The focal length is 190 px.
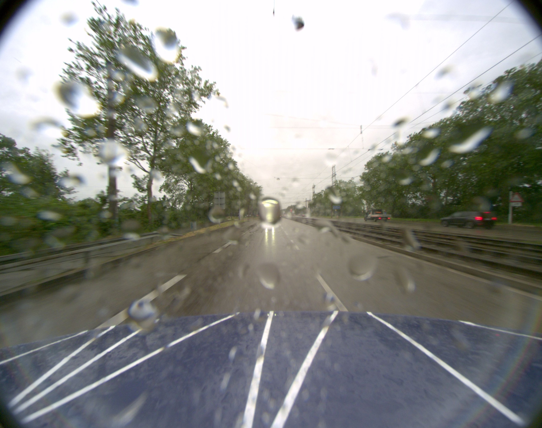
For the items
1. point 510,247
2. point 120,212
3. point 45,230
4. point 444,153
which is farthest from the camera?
point 444,153

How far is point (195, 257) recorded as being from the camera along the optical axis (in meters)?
7.70

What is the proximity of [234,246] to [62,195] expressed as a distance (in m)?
16.9

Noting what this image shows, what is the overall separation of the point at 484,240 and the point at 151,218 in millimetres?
22591

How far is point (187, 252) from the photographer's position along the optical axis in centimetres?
886

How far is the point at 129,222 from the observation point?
14863 mm

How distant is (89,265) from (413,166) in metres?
41.9

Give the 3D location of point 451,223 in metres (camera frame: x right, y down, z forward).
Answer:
(18.56, 0.80, 19.64)

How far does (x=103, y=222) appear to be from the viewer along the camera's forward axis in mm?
12192

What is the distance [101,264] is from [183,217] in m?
22.3

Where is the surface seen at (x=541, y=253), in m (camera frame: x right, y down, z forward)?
(8.57, 1.18, 6.06)

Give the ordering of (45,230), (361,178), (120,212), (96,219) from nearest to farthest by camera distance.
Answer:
(45,230) < (96,219) < (120,212) < (361,178)

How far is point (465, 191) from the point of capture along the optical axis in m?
26.4

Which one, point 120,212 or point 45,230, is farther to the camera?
point 120,212

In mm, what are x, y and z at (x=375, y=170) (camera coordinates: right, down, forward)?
(25326, -11136, 46428)

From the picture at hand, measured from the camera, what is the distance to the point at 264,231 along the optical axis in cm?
1818

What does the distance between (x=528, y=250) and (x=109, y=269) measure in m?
14.0

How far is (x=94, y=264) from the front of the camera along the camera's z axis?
6731 mm

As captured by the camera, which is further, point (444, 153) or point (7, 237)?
point (444, 153)

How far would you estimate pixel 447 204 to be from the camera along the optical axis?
3205cm

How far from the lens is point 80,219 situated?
35.0 feet

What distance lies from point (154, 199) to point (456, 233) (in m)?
24.0

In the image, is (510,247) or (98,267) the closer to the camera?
(98,267)
